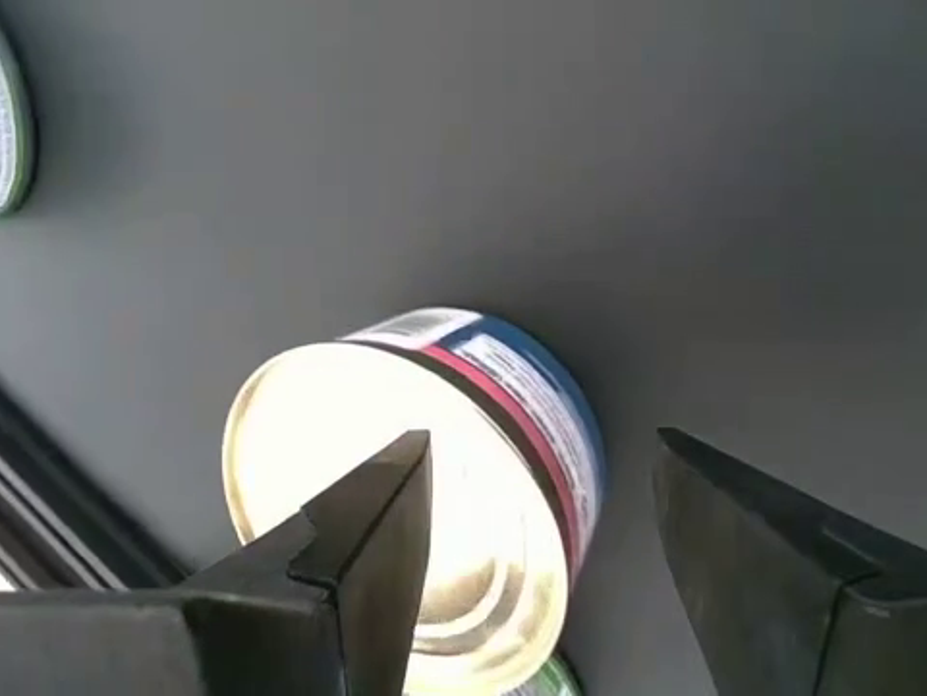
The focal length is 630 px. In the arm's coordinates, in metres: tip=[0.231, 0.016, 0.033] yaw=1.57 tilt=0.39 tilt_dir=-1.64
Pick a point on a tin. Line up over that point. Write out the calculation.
Tin: pixel (443, 370)
Spot straight below the gripper: (552, 437)
Gap right in the image ≈ -0.020 m
Gap up in the image ≈ 0.012 m
Image right, in the arm's axes = (cos(yaw), sin(yaw)) = (cos(1.57), sin(1.57)) = (0.001, 1.000)
Image up, in the arm's axes = (-sin(yaw), cos(yaw)) = (-1.000, 0.001)
Move = gap right · image right + gap up · image up = -0.020 · (0.001, 1.000) + 0.012 · (-1.000, 0.001) = (-0.012, -0.020) m
Target = tip + move = (0.231, 0.016) + (-0.012, -0.020) = (0.219, -0.004) m
Distance to move = √((-0.012)² + (-0.020)²) = 0.023 m
Lined up before the move (within 0.02 m)? 0.023 ≥ 0.02, so no
